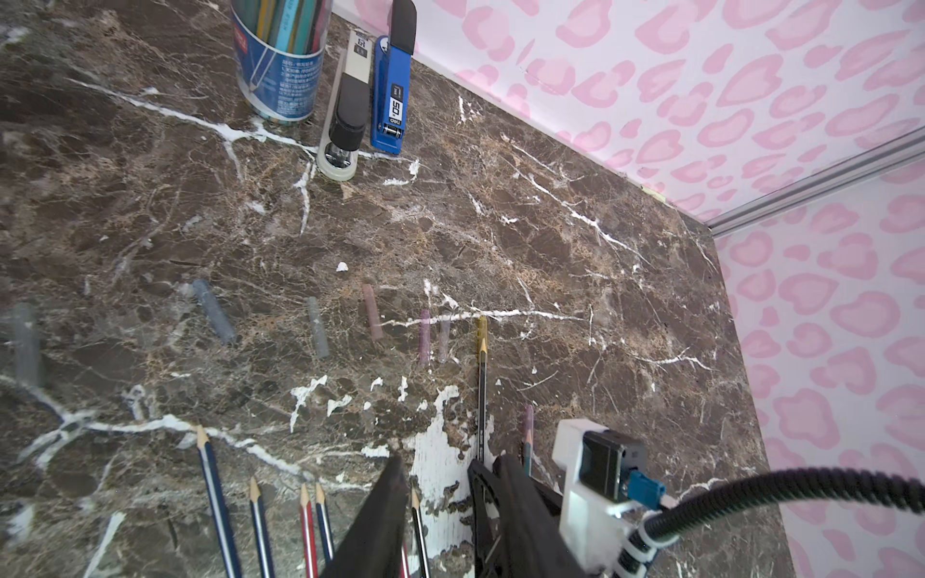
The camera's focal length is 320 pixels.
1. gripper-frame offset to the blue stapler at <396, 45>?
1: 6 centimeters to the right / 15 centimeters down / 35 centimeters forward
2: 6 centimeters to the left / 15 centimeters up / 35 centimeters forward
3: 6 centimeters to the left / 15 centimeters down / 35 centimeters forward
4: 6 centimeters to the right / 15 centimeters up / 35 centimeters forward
2: 6 centimeters to the left / 15 centimeters up / 35 centimeters forward
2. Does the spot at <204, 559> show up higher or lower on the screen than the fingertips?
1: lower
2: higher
1: lower
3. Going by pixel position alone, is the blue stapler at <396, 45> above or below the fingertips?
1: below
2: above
2: above
